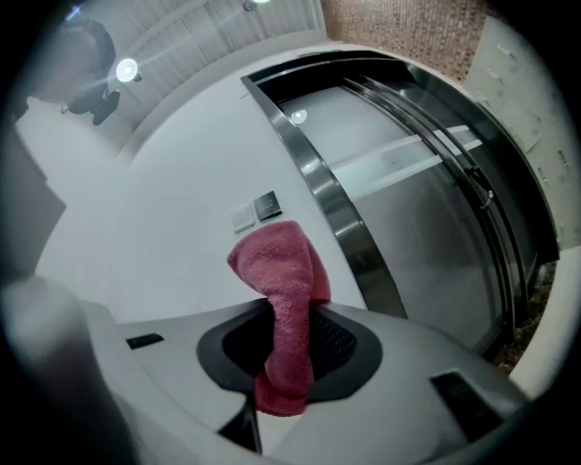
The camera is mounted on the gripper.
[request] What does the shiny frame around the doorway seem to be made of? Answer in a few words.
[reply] Polished metal
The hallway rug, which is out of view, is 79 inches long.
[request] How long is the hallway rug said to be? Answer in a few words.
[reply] 79 inches
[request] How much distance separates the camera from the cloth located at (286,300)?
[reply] 0.085 meters.
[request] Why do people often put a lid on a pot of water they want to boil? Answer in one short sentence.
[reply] A lid traps heat so the water boils faster.
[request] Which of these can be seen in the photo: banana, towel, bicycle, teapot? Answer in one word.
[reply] Towel
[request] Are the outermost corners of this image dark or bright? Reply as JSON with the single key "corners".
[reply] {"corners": "dark"}
